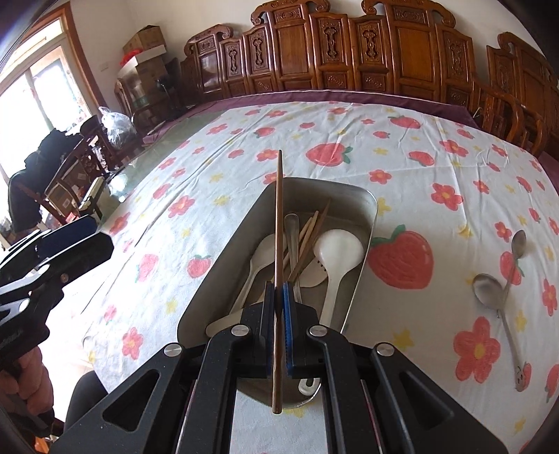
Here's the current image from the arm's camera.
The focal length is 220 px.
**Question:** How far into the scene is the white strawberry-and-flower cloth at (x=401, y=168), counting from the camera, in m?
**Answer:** It's 0.290 metres away.

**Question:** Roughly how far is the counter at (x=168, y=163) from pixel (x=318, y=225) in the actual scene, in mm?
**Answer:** They're about 459 millimetres apart.

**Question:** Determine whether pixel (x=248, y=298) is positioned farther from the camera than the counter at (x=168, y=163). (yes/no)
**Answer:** No.

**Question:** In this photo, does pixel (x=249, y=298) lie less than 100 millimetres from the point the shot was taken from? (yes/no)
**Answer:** No.

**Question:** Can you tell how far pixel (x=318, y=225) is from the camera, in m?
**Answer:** 0.251 metres from the camera.

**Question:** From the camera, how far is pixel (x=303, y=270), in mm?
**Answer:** The camera is 220 millimetres from pixel (x=303, y=270).

